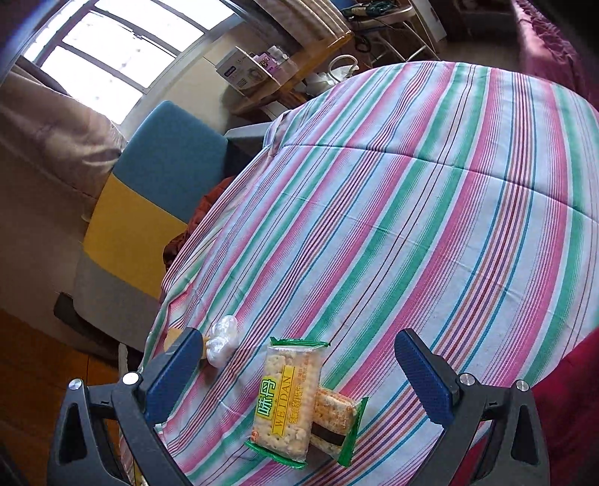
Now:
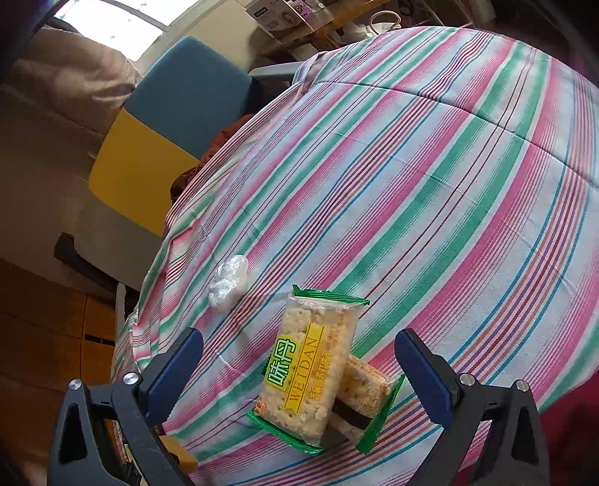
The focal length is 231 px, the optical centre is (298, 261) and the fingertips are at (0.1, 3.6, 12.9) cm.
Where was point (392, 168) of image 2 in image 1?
[346, 226]
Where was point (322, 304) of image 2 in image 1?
[293, 350]
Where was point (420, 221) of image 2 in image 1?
[370, 270]
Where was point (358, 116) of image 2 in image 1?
[317, 178]
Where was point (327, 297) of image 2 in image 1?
[298, 344]
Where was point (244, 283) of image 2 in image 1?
[235, 338]
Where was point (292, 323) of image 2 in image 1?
[271, 367]
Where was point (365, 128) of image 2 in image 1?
[323, 191]
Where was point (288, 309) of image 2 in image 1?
[268, 356]
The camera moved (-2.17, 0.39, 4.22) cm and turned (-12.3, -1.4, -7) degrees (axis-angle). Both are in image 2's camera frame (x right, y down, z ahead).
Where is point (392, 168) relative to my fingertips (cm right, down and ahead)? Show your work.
In image 1: (346, 226)
Lens distortion: too large to triangulate
Depth by eye ≈ 18.4 cm
Right of the camera ≈ 8.5 cm
Down from the camera ≈ -8.4 cm
Offset = (right, down, depth) − fingertips = (8.5, -8.4, 18.4) − (0.1, 3.6, 12.9) = (8.4, -12.0, 5.5) cm
Would the fingertips close on that exact spot? no
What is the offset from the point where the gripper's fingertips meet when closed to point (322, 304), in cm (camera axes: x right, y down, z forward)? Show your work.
In image 1: (293, 350)
Lens distortion: small
Corrected for the turn = (293, 350) rotated by (12.3, 1.4, 7) degrees = (291, 296)
Parallax in x = 291 − 322 = -31 px
Pixels from centre = 291 − 298 = -7 px
Depth = (focal length × move right − pixels from centre × move ahead) ÷ parallax = (231 × (-2.17) − (-7) × 4.22) ÷ (-31) = (-501.27 − (-29.54)) ÷ (-31) = -471.73 ÷ (-31) = 15.2 cm
Right of the camera = (x − centre x) × depth ÷ focal length = (322 − 298) × 15.2 ÷ 231 = 1.6 cm
Down from the camera = (y − centre y) × depth ÷ focal length = (304 − 261) × 15.2 ÷ 231 = 2.8 cm
Offset = (right, down, depth) − fingertips = (1.6, 2.8, 15.2) − (0.1, 3.6, 12.9) = (1.5, -0.8, 2.3) cm
Would the fingertips close on that exact spot? no
